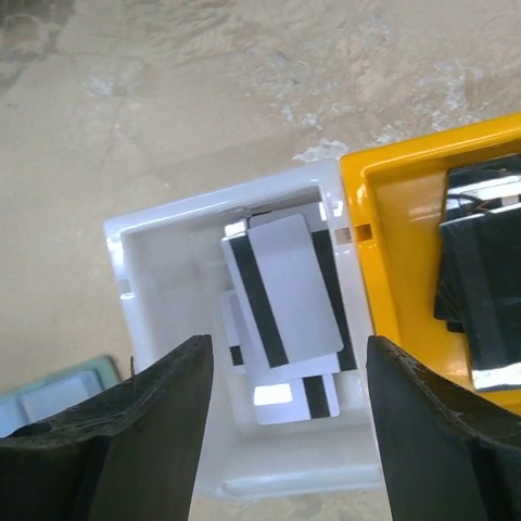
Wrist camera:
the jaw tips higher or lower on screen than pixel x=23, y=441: higher
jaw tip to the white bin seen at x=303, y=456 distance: 16 cm
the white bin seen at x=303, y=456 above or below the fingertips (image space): below
